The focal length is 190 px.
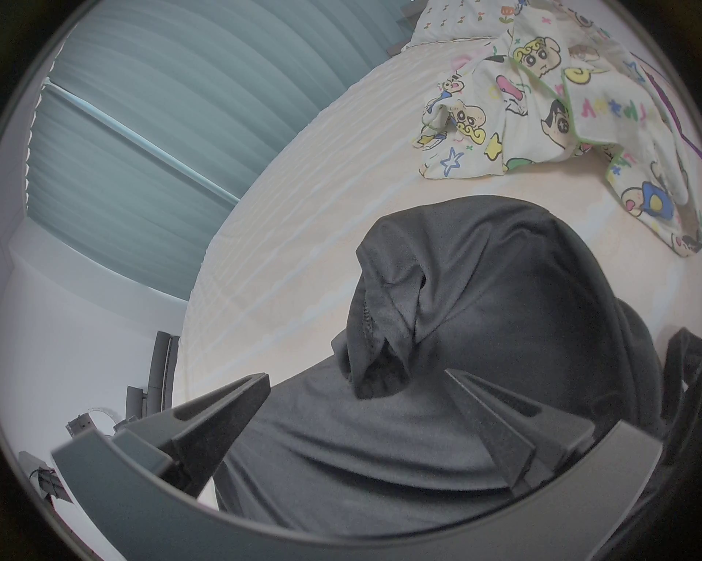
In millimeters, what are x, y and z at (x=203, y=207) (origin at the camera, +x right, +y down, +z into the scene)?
(-1117, -559, 1161)

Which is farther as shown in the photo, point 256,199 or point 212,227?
point 212,227

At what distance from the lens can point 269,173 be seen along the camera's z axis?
700 mm

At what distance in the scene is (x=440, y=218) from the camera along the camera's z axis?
11.7 cm

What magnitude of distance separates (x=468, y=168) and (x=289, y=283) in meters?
0.241

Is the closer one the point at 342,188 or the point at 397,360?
the point at 397,360

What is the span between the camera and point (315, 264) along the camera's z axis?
229 mm

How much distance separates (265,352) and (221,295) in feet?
1.054

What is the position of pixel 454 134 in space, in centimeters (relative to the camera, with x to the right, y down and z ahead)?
(10.6, -14.8, 14.7)

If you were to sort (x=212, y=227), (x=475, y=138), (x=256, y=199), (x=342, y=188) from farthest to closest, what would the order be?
(x=212, y=227) → (x=256, y=199) → (x=342, y=188) → (x=475, y=138)

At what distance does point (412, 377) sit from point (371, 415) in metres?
0.041

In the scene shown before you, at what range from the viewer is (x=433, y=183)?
16.3 centimetres

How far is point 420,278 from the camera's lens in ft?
0.388

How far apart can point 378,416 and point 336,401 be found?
37 mm

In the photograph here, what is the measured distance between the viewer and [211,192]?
1.098 meters

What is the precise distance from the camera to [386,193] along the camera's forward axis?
0.653 feet

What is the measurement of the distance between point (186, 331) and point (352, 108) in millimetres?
1069

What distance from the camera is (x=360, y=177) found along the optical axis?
0.244 meters

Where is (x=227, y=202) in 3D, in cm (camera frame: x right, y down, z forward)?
(-91.3, -58.4, 120.2)

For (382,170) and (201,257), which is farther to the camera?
(201,257)

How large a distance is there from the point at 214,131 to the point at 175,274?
1.506 m

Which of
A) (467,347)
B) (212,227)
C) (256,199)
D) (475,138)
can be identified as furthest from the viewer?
(212,227)

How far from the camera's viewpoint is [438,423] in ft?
0.292
